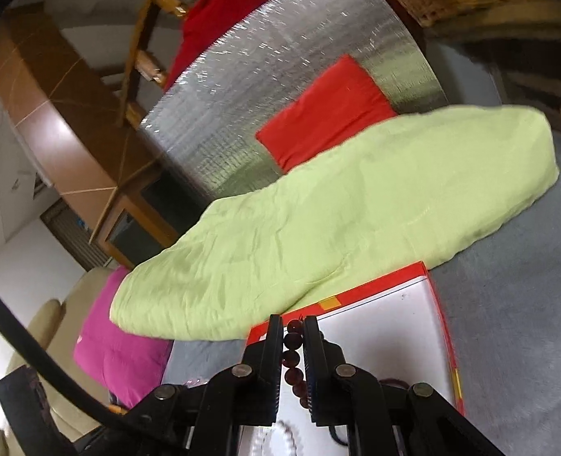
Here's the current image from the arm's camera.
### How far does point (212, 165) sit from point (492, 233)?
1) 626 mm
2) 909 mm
2)

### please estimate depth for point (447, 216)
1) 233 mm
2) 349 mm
1)

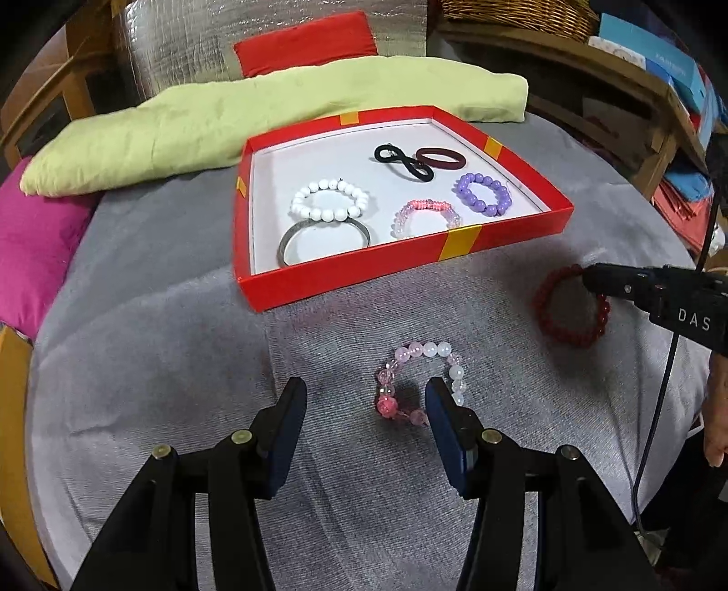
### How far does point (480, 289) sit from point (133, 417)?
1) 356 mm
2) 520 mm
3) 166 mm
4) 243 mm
4)

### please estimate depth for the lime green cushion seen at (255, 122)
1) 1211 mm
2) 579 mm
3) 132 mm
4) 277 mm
4)

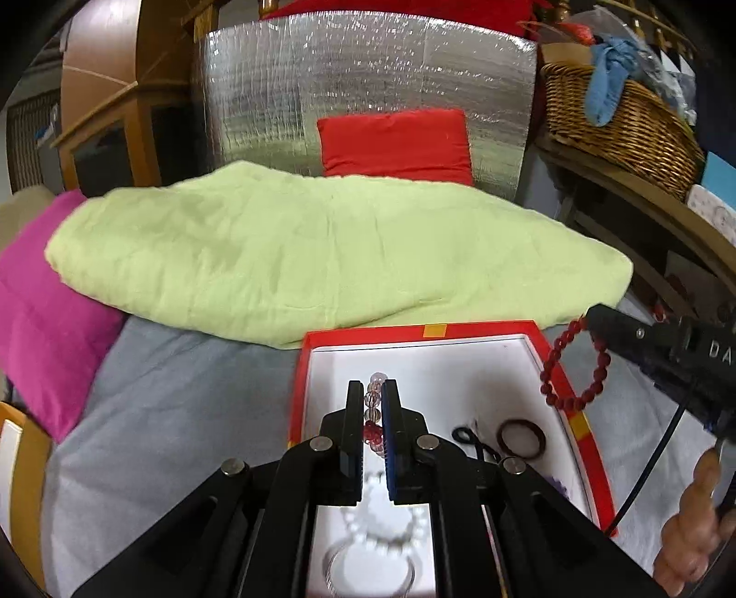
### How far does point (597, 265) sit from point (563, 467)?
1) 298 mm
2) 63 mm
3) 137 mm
1)

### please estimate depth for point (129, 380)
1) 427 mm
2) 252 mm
2)

